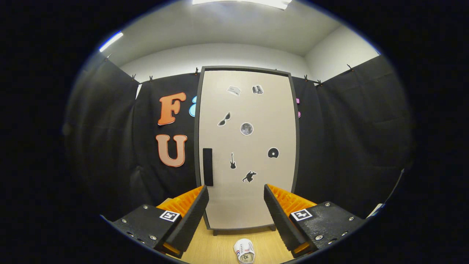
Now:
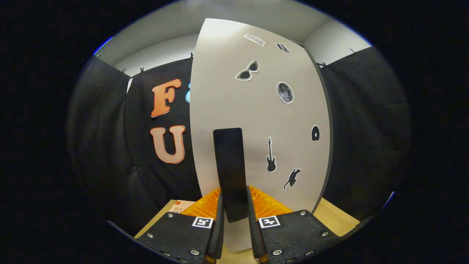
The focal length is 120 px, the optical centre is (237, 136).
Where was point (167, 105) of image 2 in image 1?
[173, 116]
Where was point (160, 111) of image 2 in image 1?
[166, 121]
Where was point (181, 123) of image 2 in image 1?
[184, 133]
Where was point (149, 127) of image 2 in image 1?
[155, 133]
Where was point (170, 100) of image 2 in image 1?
[175, 112]
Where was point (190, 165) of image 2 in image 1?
[189, 170]
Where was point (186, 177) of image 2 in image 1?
[184, 179]
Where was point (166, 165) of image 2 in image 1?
[167, 167]
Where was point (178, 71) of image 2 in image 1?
[184, 85]
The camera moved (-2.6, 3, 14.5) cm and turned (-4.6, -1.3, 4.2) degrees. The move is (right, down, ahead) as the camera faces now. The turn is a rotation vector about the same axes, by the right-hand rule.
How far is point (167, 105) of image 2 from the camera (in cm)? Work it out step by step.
Same point in image 1: (173, 116)
Lens distortion: too large to triangulate
Depth by eye ≈ 74.3 cm
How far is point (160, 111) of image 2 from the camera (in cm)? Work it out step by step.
Same point in image 1: (166, 121)
Lens distortion: too large to triangulate
Depth by eye ≈ 73.9 cm
